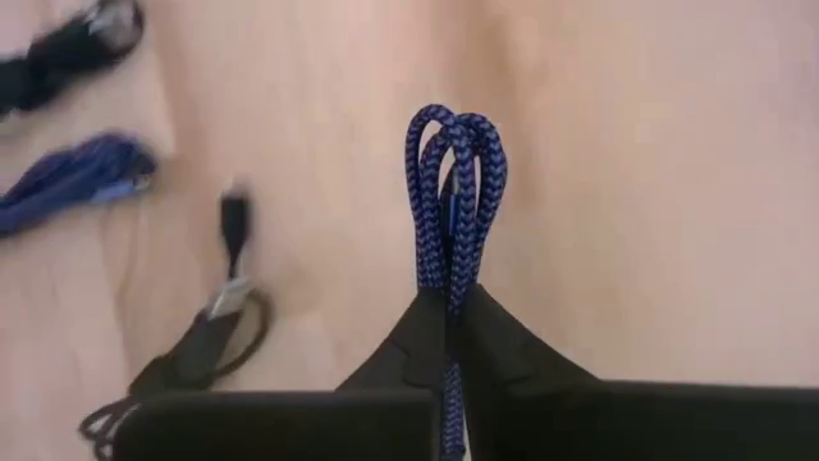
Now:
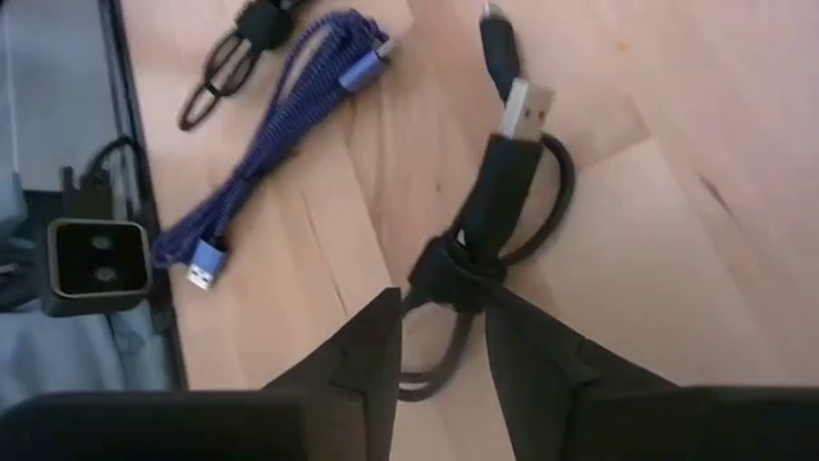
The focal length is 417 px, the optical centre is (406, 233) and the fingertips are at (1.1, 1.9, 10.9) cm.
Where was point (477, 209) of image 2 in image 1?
[186, 353]
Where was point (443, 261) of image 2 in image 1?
[157, 382]
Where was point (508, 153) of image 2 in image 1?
[210, 324]
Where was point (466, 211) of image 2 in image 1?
[179, 348]
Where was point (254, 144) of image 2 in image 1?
out of view
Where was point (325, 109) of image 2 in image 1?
[77, 203]
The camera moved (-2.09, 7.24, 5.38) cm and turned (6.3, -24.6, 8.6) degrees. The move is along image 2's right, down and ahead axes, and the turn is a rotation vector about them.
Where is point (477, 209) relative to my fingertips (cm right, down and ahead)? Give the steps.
Match in image 1: (186, 353)
Lens distortion: small
Without the rotation = (186, 353) rotated by (-6.3, 24.6, -8.6) degrees = (399, 405)
Parallax in y = 405 - 209 = 196 px
Pixels from centre = 405 - 233 = 172 px
Depth = (focal length * move down - pixels from centre * move ahead) / parallax = (417 * 7.24 - 172 * 5.38) / 196 = (3019.08 - 925.36) / 196 = 2093.72 / 196 = 10.7 cm
Right of the camera = (x - centre x) * depth / focal length = (477 - 406) * 10.7 / 417 = 1.8 cm
Down from the camera = (y - centre y) * depth / focal length = (209 - 233) * 10.7 / 417 = -0.6 cm
Offset = (right, down, depth) - fingertips = (1.8, -0.6, 10.7) - (1.1, 1.9, 10.9) = (0.7, -2.5, -0.2) cm
Between the fingers? no
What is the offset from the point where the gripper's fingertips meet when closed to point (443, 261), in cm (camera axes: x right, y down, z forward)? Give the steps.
Match in image 1: (157, 382)
Lens distortion: small
Without the rotation = (157, 382) rotated by (-6.3, 24.6, -8.6) degrees = (379, 433)
Parallax in y = 433 - 261 = 172 px
Pixels from centre = 433 - 233 = 200 px
Depth = (focal length * move down - pixels from centre * move ahead) / parallax = (417 * 7.24 - 200 * 5.38) / 172 = (3019.08 - 1076) / 172 = 1943.08 / 172 = 11.3 cm
Right of the camera = (x - centre x) * depth / focal length = (443 - 406) * 11.3 / 417 = 1.0 cm
Down from the camera = (y - centre y) * depth / focal length = (261 - 233) * 11.3 / 417 = 0.8 cm
Offset = (right, down, depth) - fingertips = (1.0, 0.8, 11.3) - (1.1, 1.9, 10.9) = (-0.1, -1.1, 0.4) cm
Between the fingers? maybe
